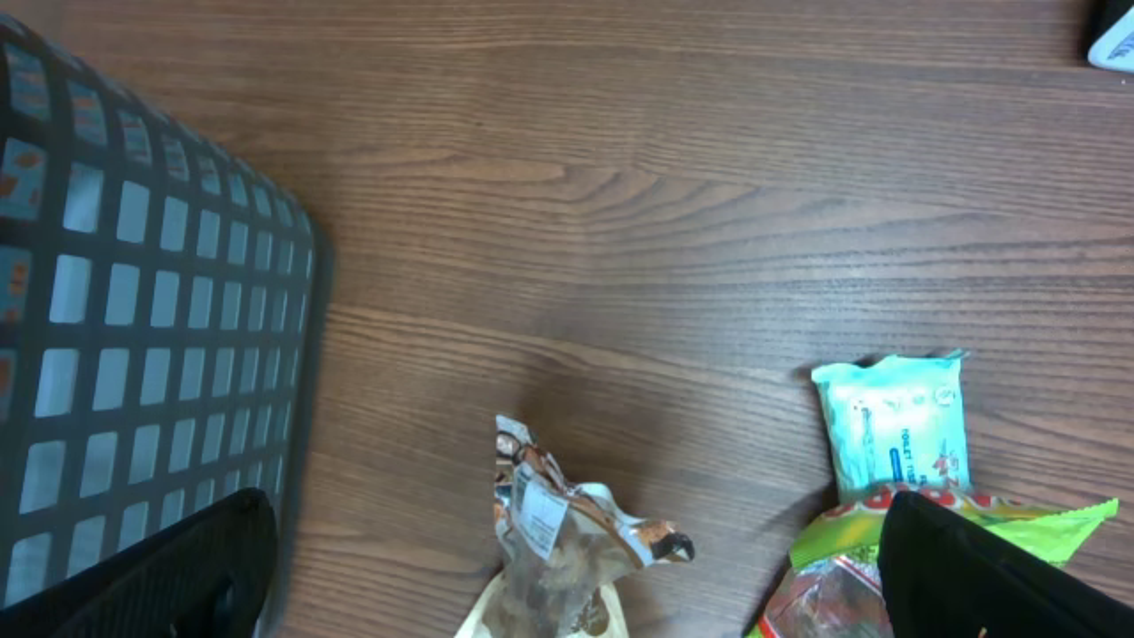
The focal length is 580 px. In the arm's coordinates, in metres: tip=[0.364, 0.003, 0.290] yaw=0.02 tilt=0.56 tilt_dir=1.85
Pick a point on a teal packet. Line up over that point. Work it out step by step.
Teal packet: pixel (892, 401)
Spot straight below the gripper: (639, 409)
Error right in the image ≈ 0.144 m
Error up in the image ≈ 0.009 m
Image right, in the arm's axes = (cos(yaw), sin(yaw)) = (cos(0.02), sin(0.02)) = (1.000, 0.020)
Image up, in the arm's axes = (-sin(yaw), cos(yaw)) = (-0.020, 1.000)
Move = error right · image right + error up · image up = 0.144 · (1.000, 0.020) + 0.009 · (-0.020, 1.000) = (0.144, 0.012) m
Goal = tip + move = (0.364, 0.003) + (0.144, 0.012) = (0.508, 0.015) m
Distance to move = √(0.144² + 0.012²) = 0.144 m
Lined up before moving (within 0.02 m)? 0.144 ≥ 0.02, so no
